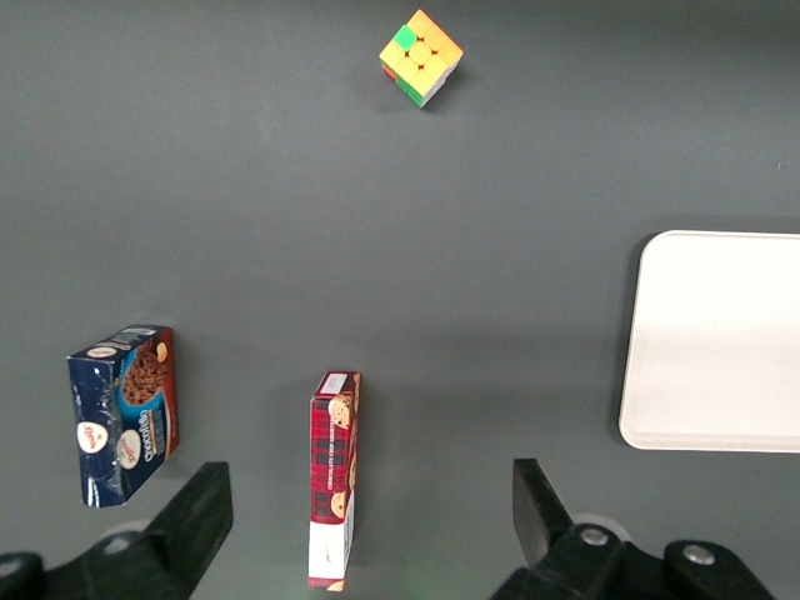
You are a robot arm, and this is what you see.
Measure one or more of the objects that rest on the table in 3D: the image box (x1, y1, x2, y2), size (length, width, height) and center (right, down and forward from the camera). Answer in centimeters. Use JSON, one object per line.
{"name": "red plaid cookie box", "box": [309, 371, 360, 591], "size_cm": [23.2, 4.6, 9.4], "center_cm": [-7.3, 20.0, 55.3]}

